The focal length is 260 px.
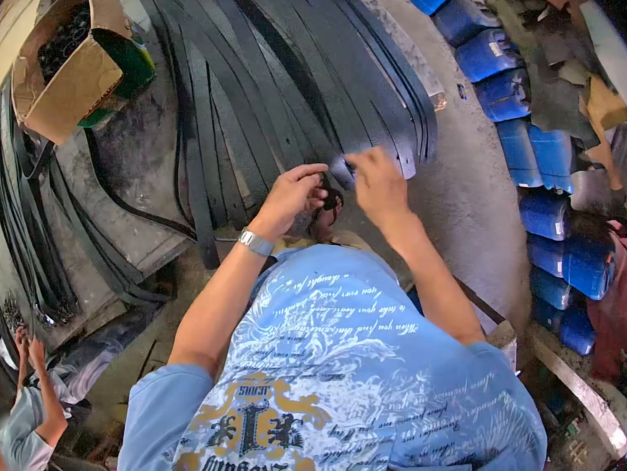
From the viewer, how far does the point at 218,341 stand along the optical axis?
31.5 centimetres

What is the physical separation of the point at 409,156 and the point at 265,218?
34.6 cm

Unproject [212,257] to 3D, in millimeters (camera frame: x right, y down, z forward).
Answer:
(-213, 44, 510)

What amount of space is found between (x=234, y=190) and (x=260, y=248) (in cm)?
18.7

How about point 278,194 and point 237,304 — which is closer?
point 237,304

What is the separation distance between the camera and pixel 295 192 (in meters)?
0.382

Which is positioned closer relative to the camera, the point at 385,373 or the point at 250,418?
the point at 250,418

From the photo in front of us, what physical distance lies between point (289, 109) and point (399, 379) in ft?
1.562

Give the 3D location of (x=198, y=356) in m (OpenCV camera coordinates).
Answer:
(-0.154, 0.163, 0.294)

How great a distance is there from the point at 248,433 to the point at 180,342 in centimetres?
20.4

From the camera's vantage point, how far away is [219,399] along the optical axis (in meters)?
0.180

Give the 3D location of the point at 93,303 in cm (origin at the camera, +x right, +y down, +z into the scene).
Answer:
(-63.3, 18.8, 52.1)

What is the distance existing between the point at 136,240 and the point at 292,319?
45.6 cm

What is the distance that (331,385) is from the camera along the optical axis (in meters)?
0.194

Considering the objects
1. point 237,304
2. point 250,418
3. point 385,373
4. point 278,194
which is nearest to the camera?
point 250,418

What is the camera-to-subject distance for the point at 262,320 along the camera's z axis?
0.297 meters

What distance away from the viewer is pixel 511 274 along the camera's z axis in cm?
168.8

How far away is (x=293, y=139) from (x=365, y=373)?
1.377ft

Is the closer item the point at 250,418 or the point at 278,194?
the point at 250,418

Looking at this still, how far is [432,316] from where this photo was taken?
363 millimetres

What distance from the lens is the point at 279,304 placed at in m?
0.304

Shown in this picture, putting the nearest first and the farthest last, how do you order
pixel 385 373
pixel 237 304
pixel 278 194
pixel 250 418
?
pixel 250 418
pixel 385 373
pixel 237 304
pixel 278 194

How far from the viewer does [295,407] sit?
0.557 feet
